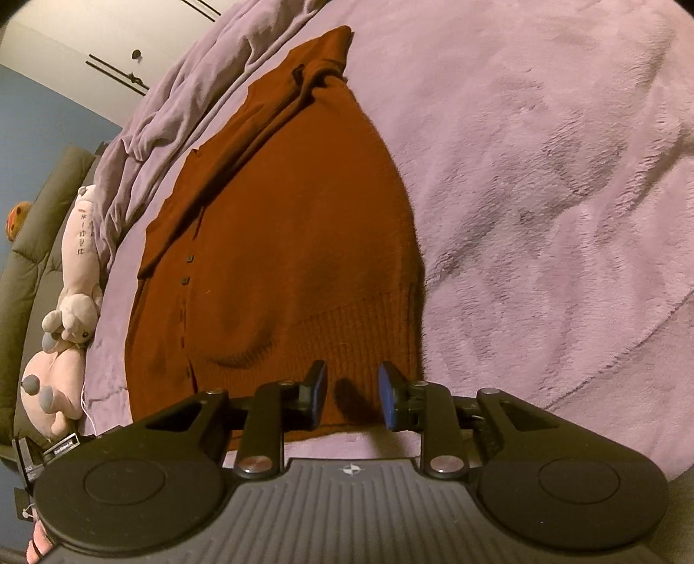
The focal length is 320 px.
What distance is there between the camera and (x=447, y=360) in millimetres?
146

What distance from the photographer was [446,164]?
0.156m

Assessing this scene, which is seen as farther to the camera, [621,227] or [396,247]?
[396,247]

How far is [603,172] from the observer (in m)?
0.105

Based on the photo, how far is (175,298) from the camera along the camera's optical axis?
0.321 metres

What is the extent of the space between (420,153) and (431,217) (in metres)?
0.046

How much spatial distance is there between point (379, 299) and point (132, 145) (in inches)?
39.07

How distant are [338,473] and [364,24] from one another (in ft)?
1.460

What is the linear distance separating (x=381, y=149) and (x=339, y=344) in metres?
0.117

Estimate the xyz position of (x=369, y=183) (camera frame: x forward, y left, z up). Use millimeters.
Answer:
(179, -10, 64)

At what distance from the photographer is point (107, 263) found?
0.895 m

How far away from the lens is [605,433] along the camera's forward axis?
0.089m

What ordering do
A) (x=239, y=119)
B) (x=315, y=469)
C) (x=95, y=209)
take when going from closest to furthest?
(x=315, y=469)
(x=239, y=119)
(x=95, y=209)

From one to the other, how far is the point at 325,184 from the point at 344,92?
0.096 metres

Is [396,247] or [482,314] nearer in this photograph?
[482,314]

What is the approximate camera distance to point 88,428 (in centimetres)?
63.4

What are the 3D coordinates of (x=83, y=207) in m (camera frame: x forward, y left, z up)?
(0.836, 0.972, 0.315)

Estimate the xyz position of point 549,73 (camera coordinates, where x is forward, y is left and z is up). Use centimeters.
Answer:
(12.0, -10.8, 12.1)

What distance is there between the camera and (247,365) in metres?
0.227

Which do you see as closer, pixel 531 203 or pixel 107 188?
pixel 531 203

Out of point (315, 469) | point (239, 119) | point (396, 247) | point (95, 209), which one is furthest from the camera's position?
point (95, 209)

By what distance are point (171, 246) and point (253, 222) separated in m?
0.222

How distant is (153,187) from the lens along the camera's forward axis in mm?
742
